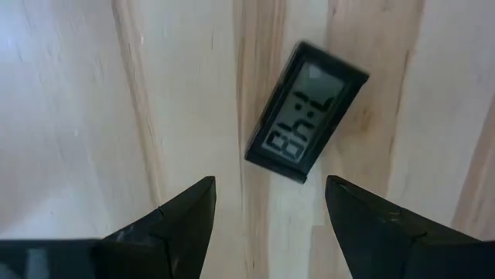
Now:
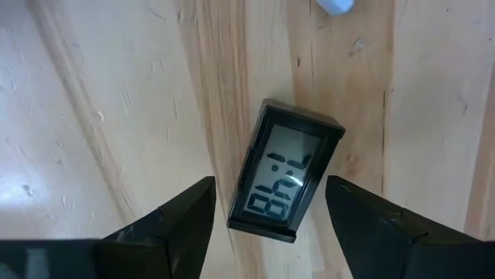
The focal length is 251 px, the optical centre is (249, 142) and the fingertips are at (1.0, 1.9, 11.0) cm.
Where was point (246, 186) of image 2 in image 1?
[268, 121]
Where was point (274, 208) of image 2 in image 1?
[291, 148]
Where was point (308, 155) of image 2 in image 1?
[331, 98]
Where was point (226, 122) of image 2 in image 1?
[257, 61]
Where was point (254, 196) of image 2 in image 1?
[274, 133]
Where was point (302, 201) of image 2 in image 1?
[316, 147]
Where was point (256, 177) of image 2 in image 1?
[279, 113]
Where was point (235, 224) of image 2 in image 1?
[251, 156]
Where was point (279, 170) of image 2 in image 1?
[301, 110]
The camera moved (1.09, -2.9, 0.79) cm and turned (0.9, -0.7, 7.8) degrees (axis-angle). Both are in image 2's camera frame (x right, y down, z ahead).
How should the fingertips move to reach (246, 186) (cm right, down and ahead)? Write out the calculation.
Match in image 1: (268, 121)
Lens distortion: small
Without the rotation = (268, 121) rotated by (-0.9, 0.7, -7.8) degrees = (268, 122)
Shift in y = 122 - 186 = -64 px
Pixels from centre = 122 - 142 = -20 px
Depth = (focal length * move down - pixels from centre * move ahead) / shift = (251 * (-2.9) - (-20) * 0.79) / (-64) = (-727.9 - (-15.8)) / (-64) = -712.1 / (-64) = 11.1 cm
Right of the camera = (x - centre x) * depth / focal length = (246 - 249) * 11.1 / 251 = -0.1 cm
Down from the camera = (y - centre y) * depth / focal length = (186 - 142) * 11.1 / 251 = 1.9 cm
From the fingertips = (right, down, depth) - fingertips = (-0.1, 1.9, 11.1) - (1.0, 1.9, 11.0) = (-1.1, 0.0, 0.1) cm
Between the fingers? yes
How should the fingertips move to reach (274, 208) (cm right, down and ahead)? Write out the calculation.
Match in image 1: (291, 148)
Lens distortion: small
Without the rotation = (291, 148) rotated by (-0.9, 0.7, -7.8) degrees = (295, 146)
Shift in y = 146 - 208 = -62 px
Pixels from centre = 146 - 142 = 4 px
Depth = (focal length * move down - pixels from centre * move ahead) / shift = (251 * (-2.9) - 4 * 0.79) / (-62) = (-727.9 - 3.16) / (-62) = -731.06 / (-62) = 11.8 cm
Right of the camera = (x - centre x) * depth / focal length = (274 - 249) * 11.8 / 251 = 1.2 cm
Down from the camera = (y - centre y) * depth / focal length = (208 - 142) * 11.8 / 251 = 3.1 cm
From the fingertips = (right, down, depth) - fingertips = (1.2, 3.1, 11.8) - (1.0, 1.9, 11.0) = (0.2, 1.2, 0.8) cm
Between the fingers? maybe
